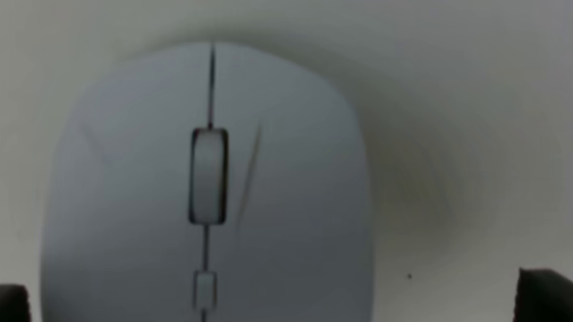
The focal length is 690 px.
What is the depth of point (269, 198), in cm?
12.3
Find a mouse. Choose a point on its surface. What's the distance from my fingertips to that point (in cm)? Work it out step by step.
Where the fingertips would meet: at (266, 308), depth ≈ 12.0 cm
Mouse: at (208, 247), depth ≈ 12.2 cm
Forward = object depth - fingertip depth = 12.2 - 12.0 = 0.2 cm
Right of the fingertips ≈ -1.0 cm
Down from the fingertips ≈ -1.0 cm
Distance = sqrt(forward^2 + right^2 + down^2) = sqrt(0.2^2 + (-1.0)^2 + (-1.0)^2) = 1.4 cm
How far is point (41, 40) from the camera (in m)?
0.14
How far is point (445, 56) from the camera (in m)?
0.14
